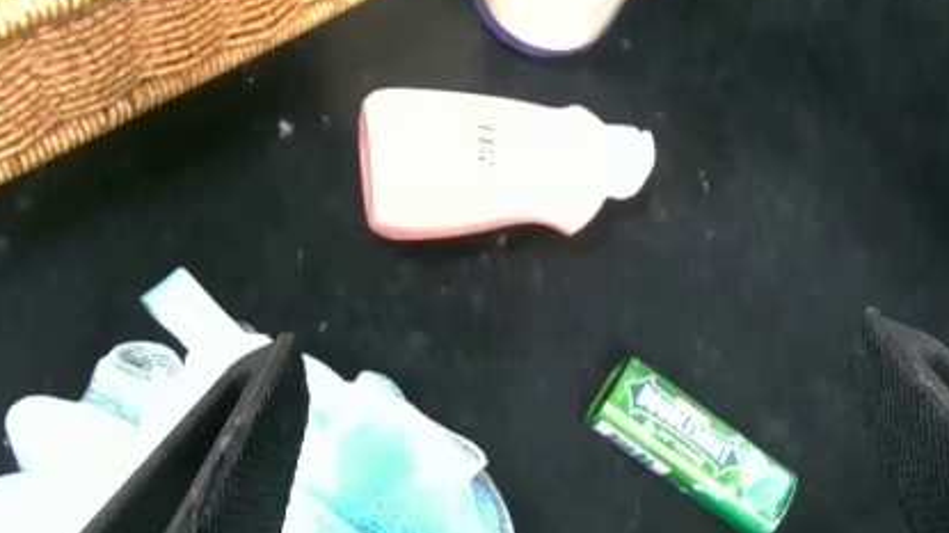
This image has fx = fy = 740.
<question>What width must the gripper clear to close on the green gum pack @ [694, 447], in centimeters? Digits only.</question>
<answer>3.0</answer>
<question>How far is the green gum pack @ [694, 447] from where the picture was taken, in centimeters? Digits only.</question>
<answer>27.2</answer>
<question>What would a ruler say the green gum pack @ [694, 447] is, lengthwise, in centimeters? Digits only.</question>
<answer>8.4</answer>
